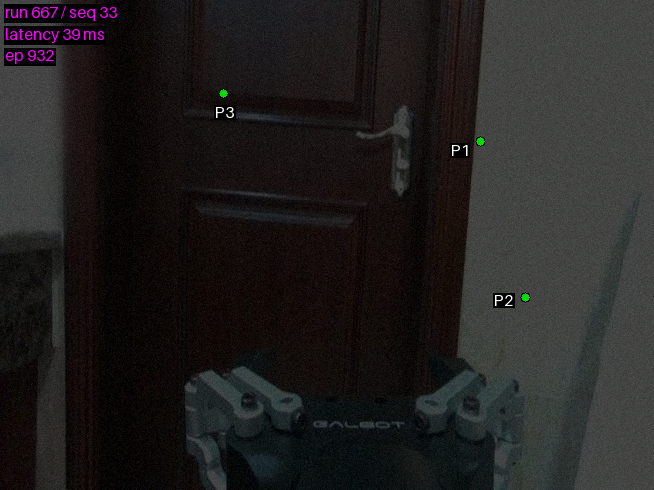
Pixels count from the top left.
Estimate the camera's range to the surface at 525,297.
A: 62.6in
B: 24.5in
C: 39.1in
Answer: B
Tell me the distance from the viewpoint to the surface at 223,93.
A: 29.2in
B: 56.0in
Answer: A
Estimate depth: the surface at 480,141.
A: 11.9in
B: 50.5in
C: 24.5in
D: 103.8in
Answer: C
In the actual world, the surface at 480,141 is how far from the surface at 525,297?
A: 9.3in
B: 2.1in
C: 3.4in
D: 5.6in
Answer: A
